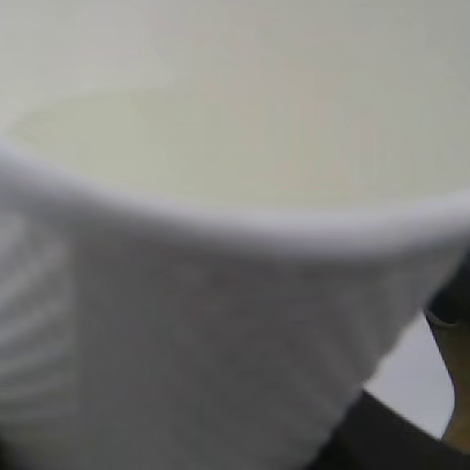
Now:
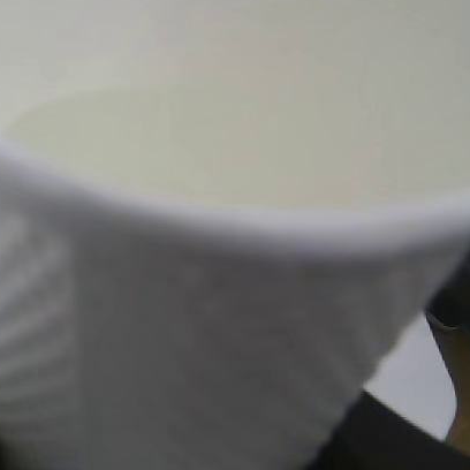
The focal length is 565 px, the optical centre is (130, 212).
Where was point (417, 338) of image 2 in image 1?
[417, 336]
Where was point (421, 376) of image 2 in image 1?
[420, 374]
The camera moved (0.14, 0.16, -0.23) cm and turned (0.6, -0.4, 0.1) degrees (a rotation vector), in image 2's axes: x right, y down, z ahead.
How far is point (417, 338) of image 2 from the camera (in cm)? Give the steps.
In image 1: (417, 336)
Lens distortion: small
With the camera's turn undone = (417, 336) rotated by (-0.6, 0.4, -0.1) degrees = (423, 342)
Disparity in x = 423 - 417 = 6 px, too small to triangulate
Estimated depth ~ 33.3 cm
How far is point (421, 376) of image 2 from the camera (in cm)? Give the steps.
In image 1: (420, 374)
Lens distortion: small
With the camera's turn undone = (420, 374) rotated by (-0.6, 0.4, -0.1) degrees = (426, 381)
Disparity in x = 426 - 421 = 5 px, too small to triangulate
Estimated depth ~ 30.5 cm
